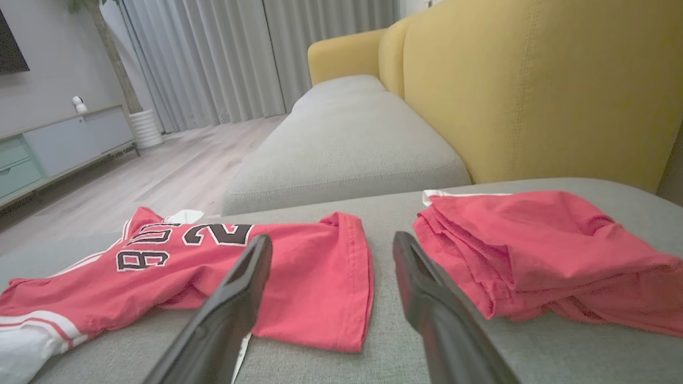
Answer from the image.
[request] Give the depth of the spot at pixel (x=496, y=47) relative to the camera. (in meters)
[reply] 0.545
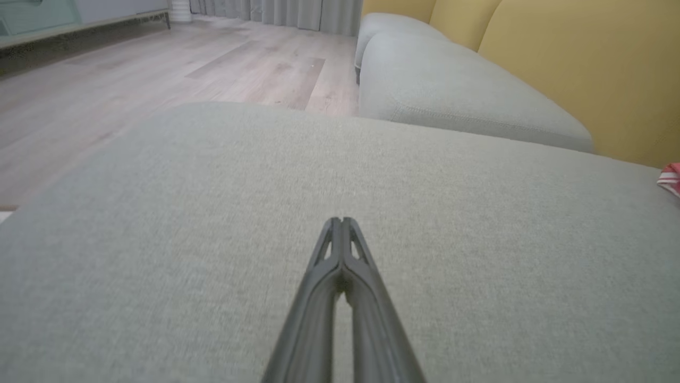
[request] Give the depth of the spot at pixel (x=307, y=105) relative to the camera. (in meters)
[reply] 1.364
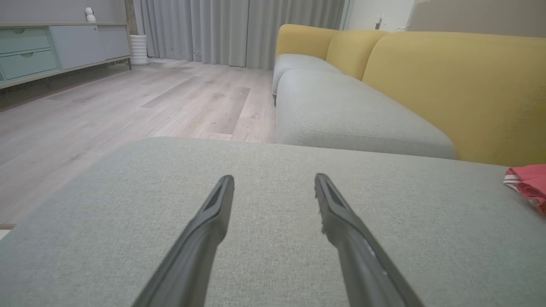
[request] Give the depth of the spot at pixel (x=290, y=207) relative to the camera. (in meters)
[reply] 0.266
